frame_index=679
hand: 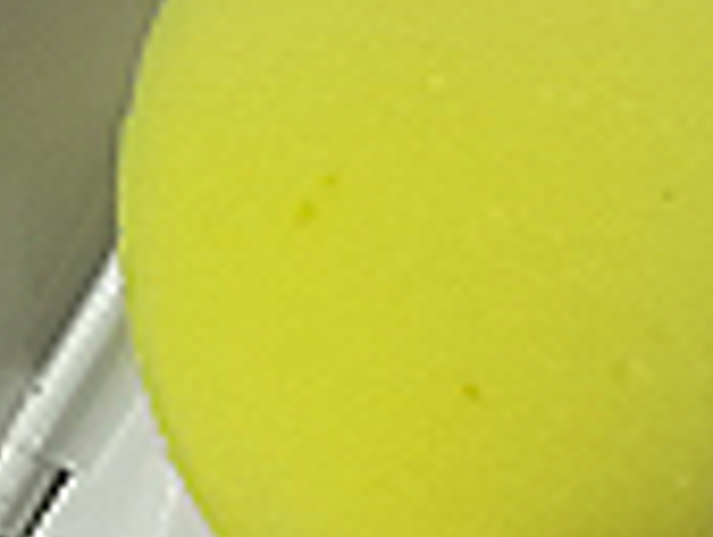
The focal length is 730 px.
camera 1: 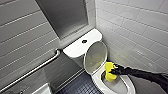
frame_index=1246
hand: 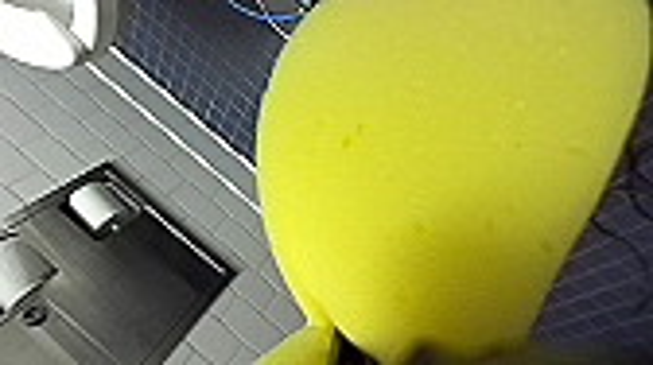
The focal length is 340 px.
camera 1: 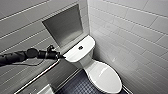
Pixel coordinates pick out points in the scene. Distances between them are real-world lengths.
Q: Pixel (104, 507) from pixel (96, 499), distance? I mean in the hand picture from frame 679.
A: 0.5 cm
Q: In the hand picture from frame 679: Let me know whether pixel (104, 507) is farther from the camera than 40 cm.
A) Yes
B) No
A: B
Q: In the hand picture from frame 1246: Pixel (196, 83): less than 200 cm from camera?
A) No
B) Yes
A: B
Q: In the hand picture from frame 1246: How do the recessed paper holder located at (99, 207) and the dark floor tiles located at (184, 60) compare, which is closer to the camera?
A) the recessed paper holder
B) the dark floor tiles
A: A
